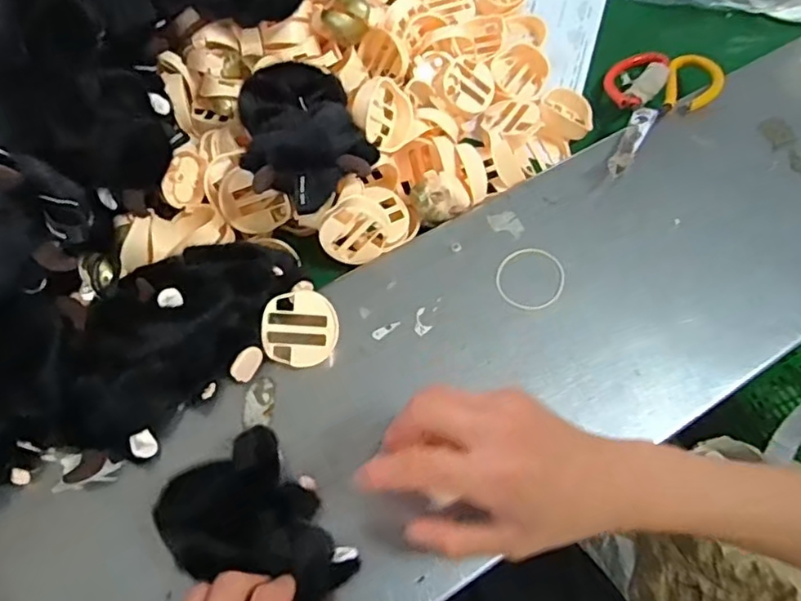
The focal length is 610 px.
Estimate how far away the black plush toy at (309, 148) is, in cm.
46.4
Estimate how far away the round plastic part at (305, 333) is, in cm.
45.0
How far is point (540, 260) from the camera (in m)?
0.493
